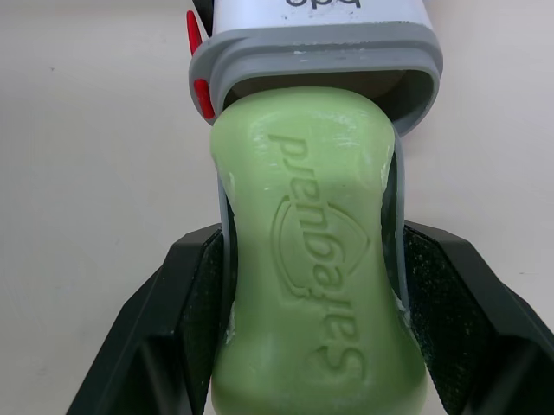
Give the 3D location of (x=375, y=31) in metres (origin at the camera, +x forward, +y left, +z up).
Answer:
(0.077, -0.022, 0.040)

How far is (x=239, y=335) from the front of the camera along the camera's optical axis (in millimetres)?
74

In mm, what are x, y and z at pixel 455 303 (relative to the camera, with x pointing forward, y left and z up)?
(65, -34, -19)

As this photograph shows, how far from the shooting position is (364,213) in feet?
0.25

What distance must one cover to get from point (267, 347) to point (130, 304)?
2.9cm

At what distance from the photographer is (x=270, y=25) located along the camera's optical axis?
0.255ft

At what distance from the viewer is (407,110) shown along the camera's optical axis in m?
0.09

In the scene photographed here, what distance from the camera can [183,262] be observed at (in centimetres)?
7.3

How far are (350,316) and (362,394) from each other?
1.6 cm

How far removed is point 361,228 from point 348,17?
49 millimetres

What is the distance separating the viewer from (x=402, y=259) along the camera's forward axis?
0.283ft

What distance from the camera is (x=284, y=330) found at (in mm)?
70

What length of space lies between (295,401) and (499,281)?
4.6 cm

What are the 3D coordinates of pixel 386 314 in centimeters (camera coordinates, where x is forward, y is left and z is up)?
(7.4, -2.4, -2.3)

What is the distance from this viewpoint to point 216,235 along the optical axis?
3.44 inches

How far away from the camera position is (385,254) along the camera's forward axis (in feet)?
0.28

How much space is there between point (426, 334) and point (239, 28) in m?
0.08
